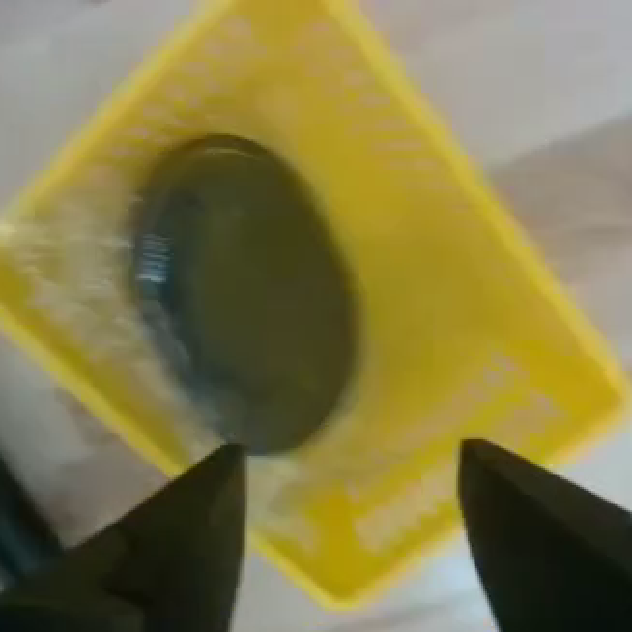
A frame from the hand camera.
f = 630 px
**How far is it from the fingertips to the yellow bin at (x=484, y=358) (cm)?**
Something like 12.5 centimeters.

